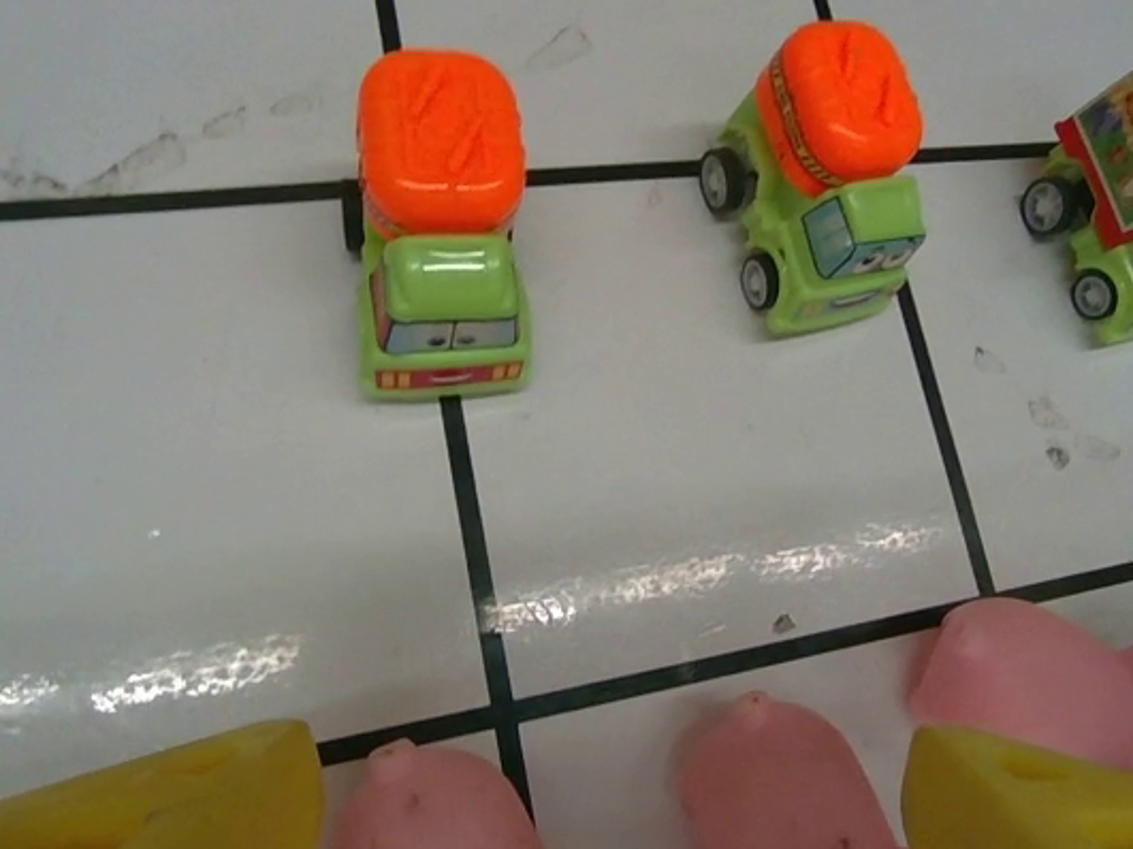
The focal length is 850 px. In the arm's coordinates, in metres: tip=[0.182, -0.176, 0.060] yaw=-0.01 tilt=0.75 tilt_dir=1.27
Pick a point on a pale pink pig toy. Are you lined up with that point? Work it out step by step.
Pale pink pig toy: at (1014, 670)
Where the gripper would land if it went straight down: (529, 733)
Offset right in the picture: about 0.078 m
Offset up in the picture: about 0.010 m
Picture right, in the arm's axes = (cos(yaw), sin(yaw)) = (cos(-0.01), sin(-0.01)) = (1.000, -0.010)
Picture up, in the arm's axes = (-sin(yaw), cos(yaw)) = (0.010, 1.000)
Move = offset right * picture right + offset up * picture up = 0.078 * (1.000, -0.010) + 0.010 * (0.010, 1.000) = (0.078, 0.009) m
New position = tip + move = (0.182, -0.176) + (0.078, 0.009) = (0.260, -0.167) m
Length of the move = sqrt(0.078^2 + 0.009^2) = 0.079 m
Lined up (within 0.02 m)? 0.079 >= 0.02, so no
